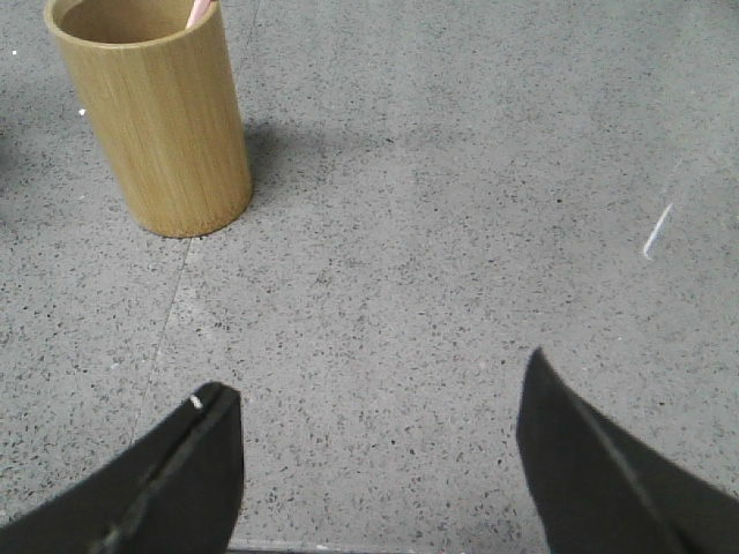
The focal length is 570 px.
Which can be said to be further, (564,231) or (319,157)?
(319,157)

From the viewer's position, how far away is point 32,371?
0.988 feet

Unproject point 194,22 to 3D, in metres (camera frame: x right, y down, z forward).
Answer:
(-0.085, -0.120, 0.285)

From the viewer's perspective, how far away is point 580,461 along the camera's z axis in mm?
86

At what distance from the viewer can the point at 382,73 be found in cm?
46.9

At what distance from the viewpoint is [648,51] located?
49.2cm

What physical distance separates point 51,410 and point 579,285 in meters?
0.294

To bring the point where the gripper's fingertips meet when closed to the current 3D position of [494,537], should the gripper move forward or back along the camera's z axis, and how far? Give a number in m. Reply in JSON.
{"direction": "forward", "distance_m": 0.137}

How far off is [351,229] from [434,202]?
0.197 ft

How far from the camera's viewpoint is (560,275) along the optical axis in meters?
0.342

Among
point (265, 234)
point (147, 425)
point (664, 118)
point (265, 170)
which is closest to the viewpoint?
point (147, 425)

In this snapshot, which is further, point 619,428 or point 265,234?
point 265,234

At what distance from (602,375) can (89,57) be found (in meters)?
0.296

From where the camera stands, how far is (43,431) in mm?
281

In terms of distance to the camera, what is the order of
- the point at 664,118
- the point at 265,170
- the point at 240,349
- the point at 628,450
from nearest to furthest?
1. the point at 628,450
2. the point at 240,349
3. the point at 265,170
4. the point at 664,118

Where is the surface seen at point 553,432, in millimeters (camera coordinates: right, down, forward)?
(31, 28, 96)

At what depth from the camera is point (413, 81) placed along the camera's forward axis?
0.462 meters

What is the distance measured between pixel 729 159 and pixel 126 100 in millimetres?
395

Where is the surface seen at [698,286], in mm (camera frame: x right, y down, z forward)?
(195, 14, 338)

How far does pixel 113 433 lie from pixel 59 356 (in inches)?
2.30

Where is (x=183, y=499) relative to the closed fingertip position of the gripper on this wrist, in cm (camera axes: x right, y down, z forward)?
(-3.0, 0.3, -3.1)

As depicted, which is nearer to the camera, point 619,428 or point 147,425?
point 619,428

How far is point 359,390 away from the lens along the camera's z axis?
0.969 feet

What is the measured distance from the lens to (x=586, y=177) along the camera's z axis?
395mm

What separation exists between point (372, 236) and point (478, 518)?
17.4 centimetres

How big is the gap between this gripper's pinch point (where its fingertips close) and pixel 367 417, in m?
0.176

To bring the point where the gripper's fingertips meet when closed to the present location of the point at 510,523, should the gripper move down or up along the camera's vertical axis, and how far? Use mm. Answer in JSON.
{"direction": "down", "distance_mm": 85}
